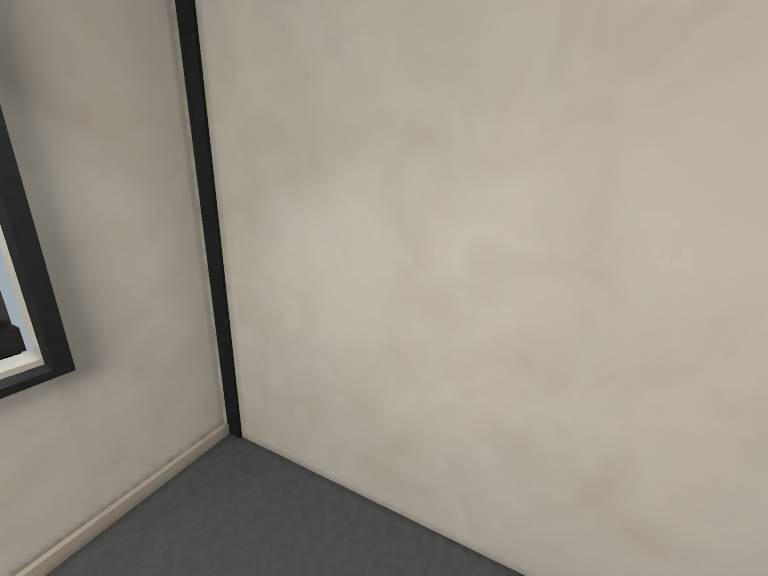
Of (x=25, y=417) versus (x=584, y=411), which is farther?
(x=25, y=417)

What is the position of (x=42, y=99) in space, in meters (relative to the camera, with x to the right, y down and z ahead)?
(-1.273, -0.703, 1.203)

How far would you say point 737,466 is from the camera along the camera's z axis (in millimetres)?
1036

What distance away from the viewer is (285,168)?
148.7 cm

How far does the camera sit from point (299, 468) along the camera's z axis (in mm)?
2000

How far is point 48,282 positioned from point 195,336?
819 mm

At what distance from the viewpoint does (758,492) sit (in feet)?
3.381

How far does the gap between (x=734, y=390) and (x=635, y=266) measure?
476mm

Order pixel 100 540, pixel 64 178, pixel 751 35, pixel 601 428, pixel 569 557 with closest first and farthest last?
pixel 751 35 < pixel 601 428 < pixel 64 178 < pixel 569 557 < pixel 100 540

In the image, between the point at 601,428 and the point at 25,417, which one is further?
the point at 25,417

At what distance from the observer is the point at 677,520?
45.53 inches

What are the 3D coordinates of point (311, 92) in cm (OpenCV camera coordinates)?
(-30.0, -80.8, 133.3)

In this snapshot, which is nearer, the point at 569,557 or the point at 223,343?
the point at 569,557

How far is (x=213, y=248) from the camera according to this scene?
5.951ft

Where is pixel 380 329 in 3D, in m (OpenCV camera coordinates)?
(-0.016, 0.192, 1.494)

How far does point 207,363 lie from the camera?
6.764 feet

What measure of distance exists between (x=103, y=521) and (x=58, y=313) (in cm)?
112.0

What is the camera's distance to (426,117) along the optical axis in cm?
116.6

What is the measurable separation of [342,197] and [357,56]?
1.705ft

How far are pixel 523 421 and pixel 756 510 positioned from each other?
2.349ft

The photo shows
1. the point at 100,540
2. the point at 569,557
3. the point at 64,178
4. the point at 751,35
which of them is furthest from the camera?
the point at 100,540

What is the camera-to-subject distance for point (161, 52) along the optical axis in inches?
60.04

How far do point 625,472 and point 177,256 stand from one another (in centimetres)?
226.8
